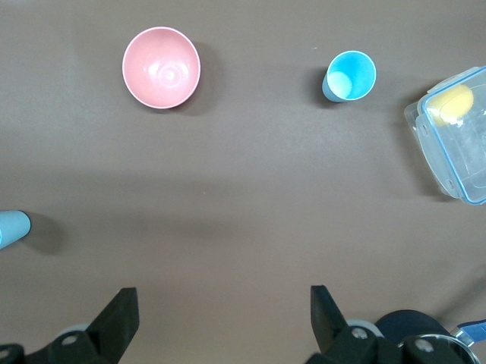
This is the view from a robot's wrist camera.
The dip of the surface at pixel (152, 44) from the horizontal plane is 44°.
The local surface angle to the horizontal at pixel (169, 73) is 3°.
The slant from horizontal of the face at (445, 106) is 9°.
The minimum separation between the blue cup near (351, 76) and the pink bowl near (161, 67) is 20.7 cm.
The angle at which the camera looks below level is 83°.
